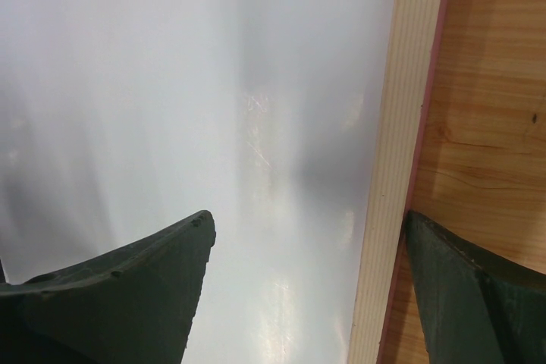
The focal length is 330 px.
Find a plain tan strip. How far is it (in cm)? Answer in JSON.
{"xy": [414, 23], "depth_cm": 11.8}
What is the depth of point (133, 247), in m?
0.100
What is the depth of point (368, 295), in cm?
15.4
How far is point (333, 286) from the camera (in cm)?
17.8
